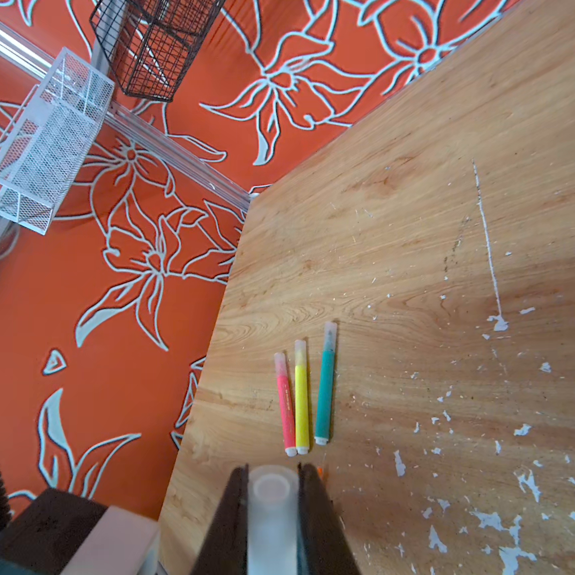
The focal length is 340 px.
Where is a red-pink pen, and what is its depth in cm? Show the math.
Position in the image: (285, 406)
Edges: (280, 352), (292, 456)
Apparent size = sqrt((292 - 280)**2 + (456 - 352)**2) = 105 px
Physical size ~ 13.4 cm
Distance = focal length * physical size / apparent size = 340 * 13.4 / 105 = 43.4 cm
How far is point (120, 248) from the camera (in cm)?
70.3
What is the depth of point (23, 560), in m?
0.100
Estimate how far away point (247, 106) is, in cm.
64.8
